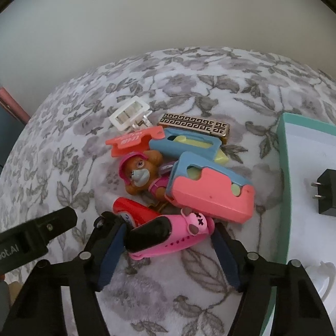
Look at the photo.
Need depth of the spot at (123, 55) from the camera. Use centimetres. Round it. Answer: 41 centimetres
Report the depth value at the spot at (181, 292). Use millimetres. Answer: 106 millimetres
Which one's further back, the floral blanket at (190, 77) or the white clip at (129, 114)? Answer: the floral blanket
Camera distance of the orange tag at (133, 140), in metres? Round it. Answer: 0.17 metres
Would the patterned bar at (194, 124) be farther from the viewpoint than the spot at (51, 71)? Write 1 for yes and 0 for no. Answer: 0
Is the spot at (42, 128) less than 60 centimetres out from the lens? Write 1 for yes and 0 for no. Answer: 1
